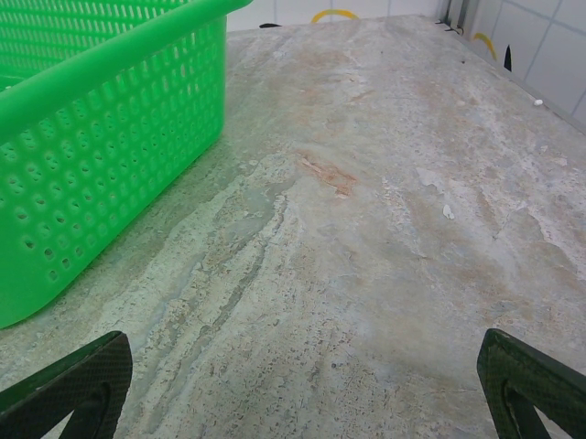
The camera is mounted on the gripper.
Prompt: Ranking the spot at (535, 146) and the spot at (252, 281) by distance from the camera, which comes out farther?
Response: The spot at (535, 146).

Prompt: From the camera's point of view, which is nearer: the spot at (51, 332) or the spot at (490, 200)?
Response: The spot at (51, 332).

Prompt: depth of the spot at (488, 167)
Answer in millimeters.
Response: 223 millimeters.

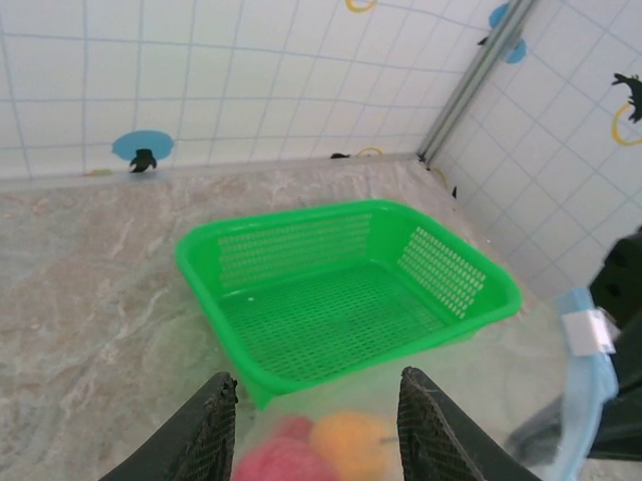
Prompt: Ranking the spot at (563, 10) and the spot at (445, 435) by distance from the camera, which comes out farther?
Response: The spot at (563, 10).

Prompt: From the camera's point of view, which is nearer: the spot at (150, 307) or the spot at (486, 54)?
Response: The spot at (150, 307).

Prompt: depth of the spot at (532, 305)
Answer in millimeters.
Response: 763 millimeters.

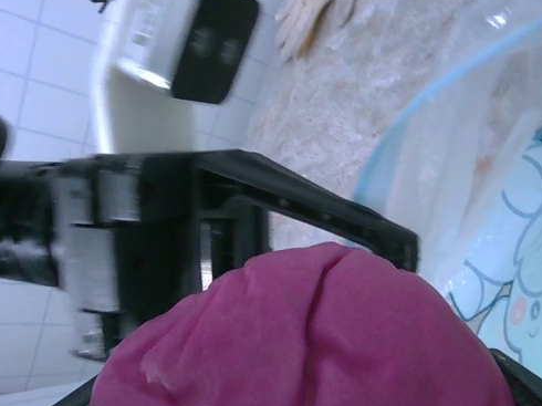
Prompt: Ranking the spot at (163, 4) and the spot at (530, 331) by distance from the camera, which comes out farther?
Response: The spot at (530, 331).

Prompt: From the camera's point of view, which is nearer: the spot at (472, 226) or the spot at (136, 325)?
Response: The spot at (136, 325).

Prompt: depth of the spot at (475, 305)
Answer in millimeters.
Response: 310 millimeters.

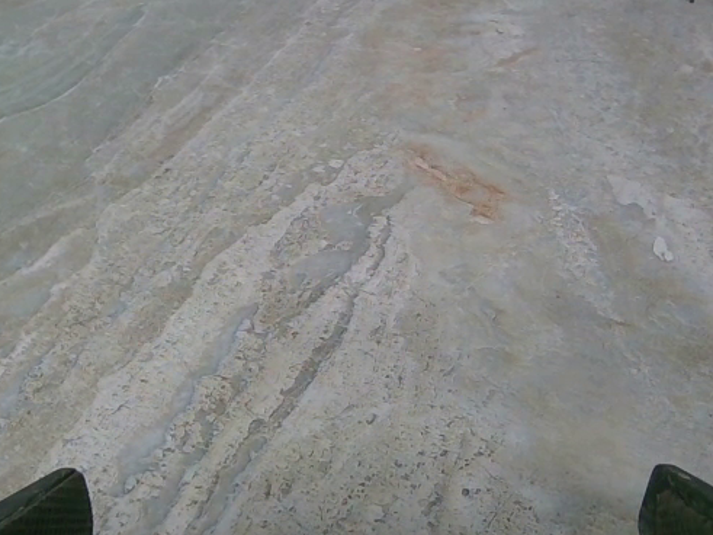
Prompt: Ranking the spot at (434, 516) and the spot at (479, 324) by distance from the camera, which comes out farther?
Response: The spot at (479, 324).

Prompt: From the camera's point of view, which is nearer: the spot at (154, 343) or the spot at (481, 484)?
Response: The spot at (481, 484).

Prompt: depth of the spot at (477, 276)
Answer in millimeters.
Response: 182 millimeters.

